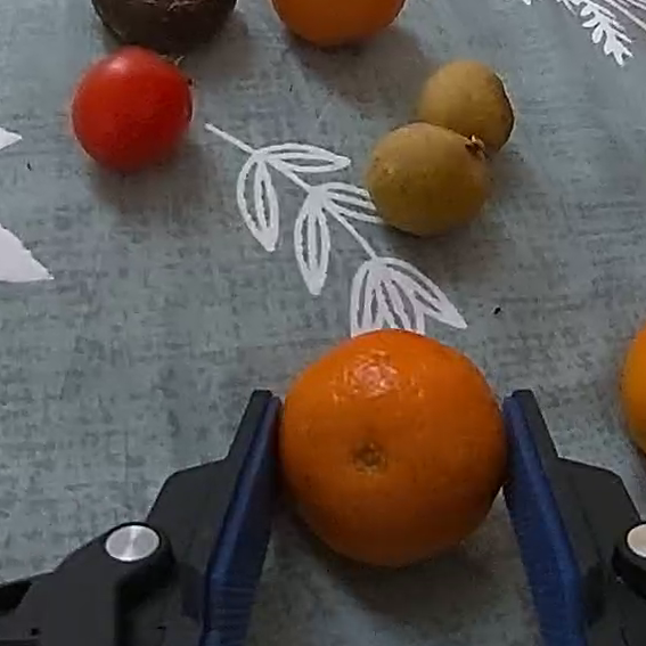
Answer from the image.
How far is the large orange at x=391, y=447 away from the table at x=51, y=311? 7.6 centimeters
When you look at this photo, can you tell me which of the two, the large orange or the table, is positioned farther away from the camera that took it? the table
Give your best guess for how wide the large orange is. 3.7 centimeters
